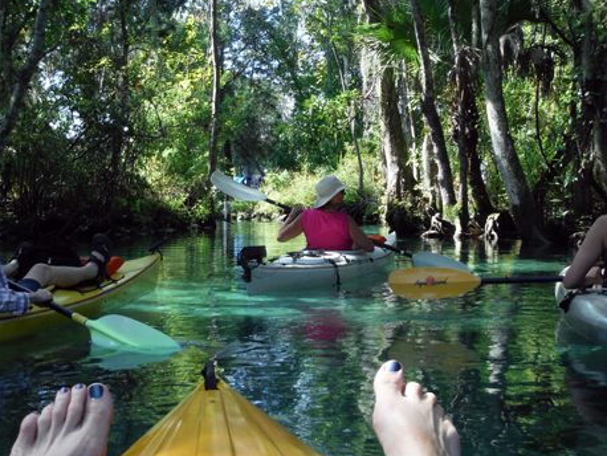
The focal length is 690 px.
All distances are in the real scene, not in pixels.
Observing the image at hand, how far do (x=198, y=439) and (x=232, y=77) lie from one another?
32237 millimetres

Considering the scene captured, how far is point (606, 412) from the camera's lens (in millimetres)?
3699

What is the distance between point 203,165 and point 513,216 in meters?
10.8

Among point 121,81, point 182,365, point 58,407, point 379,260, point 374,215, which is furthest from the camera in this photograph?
point 374,215

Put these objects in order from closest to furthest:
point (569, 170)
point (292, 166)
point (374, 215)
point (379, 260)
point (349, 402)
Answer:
point (349, 402) < point (379, 260) < point (569, 170) < point (374, 215) < point (292, 166)

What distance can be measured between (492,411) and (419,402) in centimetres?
177

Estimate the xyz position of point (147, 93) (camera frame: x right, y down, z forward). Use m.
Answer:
(-4.08, -3.52, 18.24)

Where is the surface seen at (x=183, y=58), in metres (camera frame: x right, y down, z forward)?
(-4.35, -6.13, 25.27)

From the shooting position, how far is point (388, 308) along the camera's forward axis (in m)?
7.18

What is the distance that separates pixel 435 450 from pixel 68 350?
4156mm

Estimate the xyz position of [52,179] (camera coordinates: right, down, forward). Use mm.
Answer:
(-5697, -1096, 15775)

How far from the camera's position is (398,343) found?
216 inches

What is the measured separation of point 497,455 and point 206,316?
4.21 meters

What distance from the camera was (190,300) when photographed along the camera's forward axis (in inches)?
312

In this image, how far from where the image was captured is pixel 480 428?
3438mm

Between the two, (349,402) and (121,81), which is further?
(121,81)

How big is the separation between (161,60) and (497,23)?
10.7m

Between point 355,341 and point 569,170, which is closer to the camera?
point 355,341

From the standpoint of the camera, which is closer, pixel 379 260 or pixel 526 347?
pixel 526 347

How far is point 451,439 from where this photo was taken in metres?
1.98

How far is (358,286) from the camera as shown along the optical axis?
858 centimetres

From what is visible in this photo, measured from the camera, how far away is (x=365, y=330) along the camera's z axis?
19.9 ft

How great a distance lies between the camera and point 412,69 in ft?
57.2
